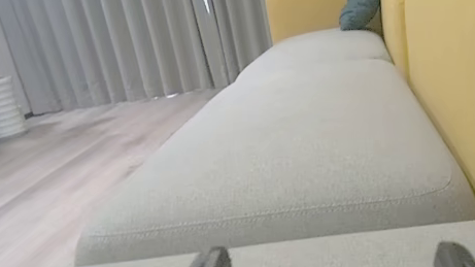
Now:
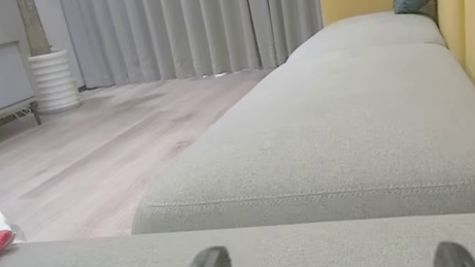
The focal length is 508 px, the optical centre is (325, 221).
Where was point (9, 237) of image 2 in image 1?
out of view
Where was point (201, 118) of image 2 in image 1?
[153, 140]
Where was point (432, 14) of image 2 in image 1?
[377, 30]
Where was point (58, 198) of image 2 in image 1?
[4, 230]
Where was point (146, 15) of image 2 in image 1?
[93, 39]
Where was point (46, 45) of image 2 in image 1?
out of view
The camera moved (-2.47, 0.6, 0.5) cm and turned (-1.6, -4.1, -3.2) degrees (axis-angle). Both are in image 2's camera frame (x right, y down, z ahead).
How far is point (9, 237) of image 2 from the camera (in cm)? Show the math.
Match in image 1: out of view, so can't triangulate
Depth by eye ≈ 54.6 cm
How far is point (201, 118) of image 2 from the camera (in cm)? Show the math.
Match in image 1: (153, 140)
Lens distortion: small
Corrected for the turn = (153, 140) rotated by (1.6, 4.1, 3.2) degrees = (197, 119)
Shift in x = 197 - 201 = -4 px, too small to triangulate
Depth by eye ≈ 263.4 cm
